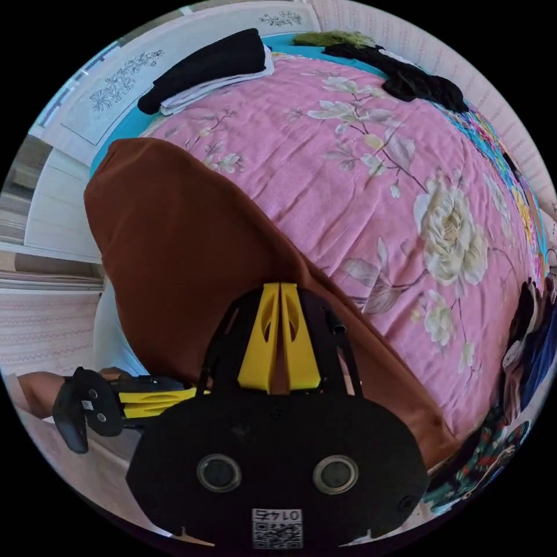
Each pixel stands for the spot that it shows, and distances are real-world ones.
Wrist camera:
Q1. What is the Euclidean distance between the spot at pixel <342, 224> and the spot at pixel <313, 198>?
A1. 1.6 inches

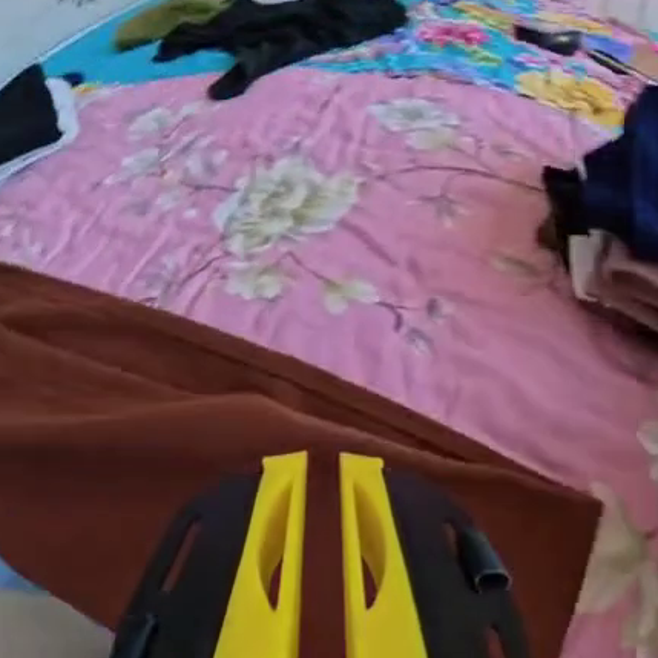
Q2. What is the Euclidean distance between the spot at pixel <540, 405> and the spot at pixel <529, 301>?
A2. 4.2 inches

